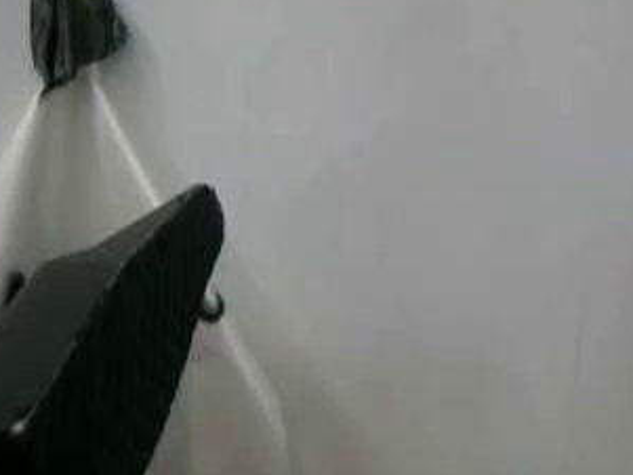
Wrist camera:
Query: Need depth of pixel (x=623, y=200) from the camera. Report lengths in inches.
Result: 20.4
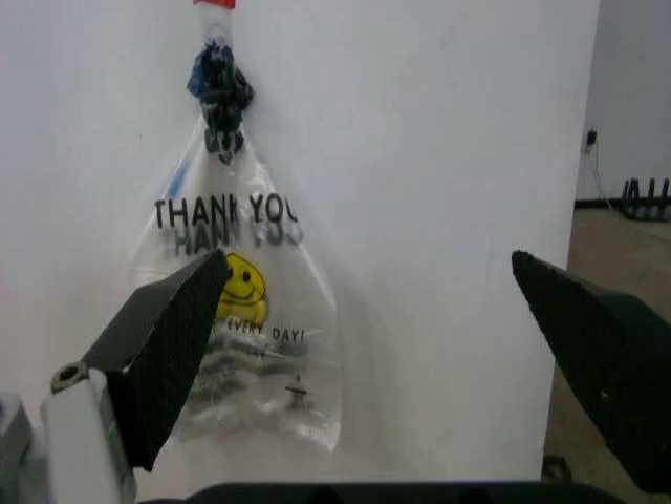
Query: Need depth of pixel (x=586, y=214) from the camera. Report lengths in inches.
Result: 100.1
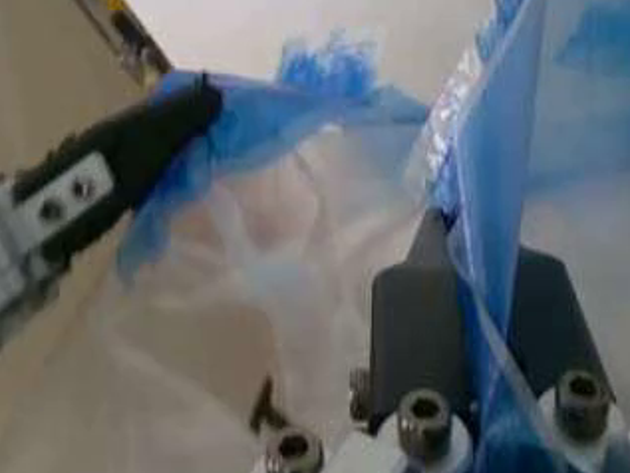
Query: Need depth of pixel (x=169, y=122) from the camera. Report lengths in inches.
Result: 8.2
